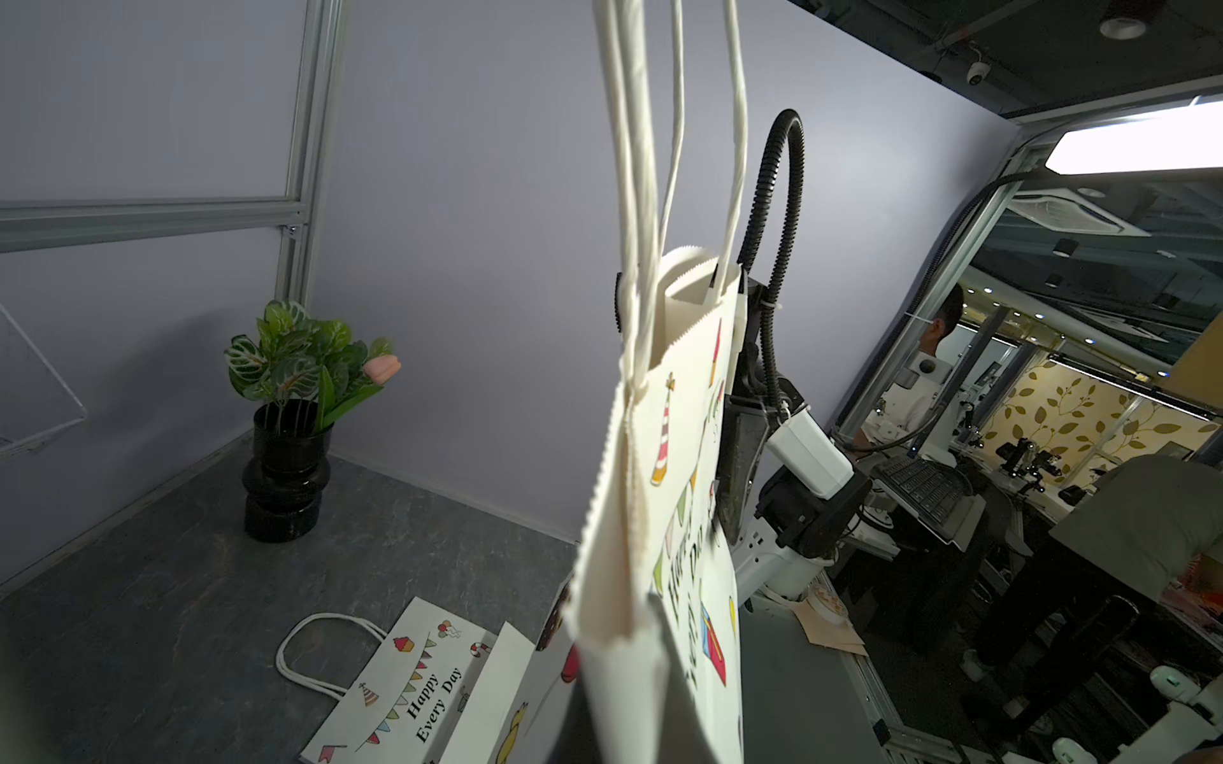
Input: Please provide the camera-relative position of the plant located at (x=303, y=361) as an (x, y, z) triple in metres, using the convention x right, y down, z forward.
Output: [-0.420, -0.019, 0.574]
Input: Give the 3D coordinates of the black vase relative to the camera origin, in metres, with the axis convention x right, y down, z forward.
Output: [-0.460, 0.129, 0.597]
